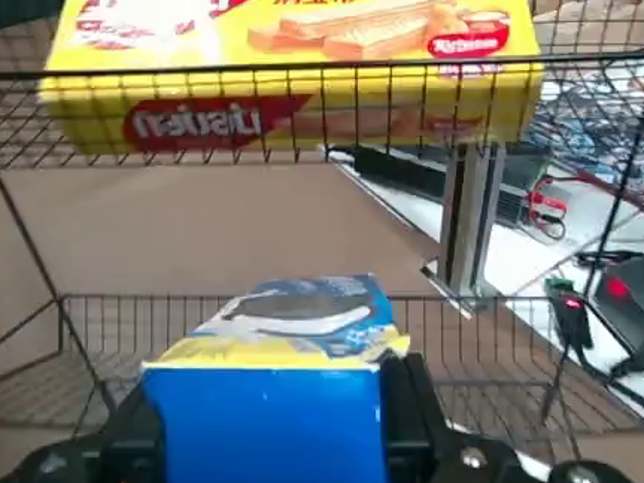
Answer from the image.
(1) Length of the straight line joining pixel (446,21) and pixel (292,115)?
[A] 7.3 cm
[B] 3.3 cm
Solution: A
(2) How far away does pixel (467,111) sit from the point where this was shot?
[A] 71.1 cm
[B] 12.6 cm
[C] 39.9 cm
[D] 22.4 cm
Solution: D
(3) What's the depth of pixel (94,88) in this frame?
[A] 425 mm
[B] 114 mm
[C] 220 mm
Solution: C
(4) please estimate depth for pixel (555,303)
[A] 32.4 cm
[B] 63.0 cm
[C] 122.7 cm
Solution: B
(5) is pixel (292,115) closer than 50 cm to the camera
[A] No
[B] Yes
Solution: B
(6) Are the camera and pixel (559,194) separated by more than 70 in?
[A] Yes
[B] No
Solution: B
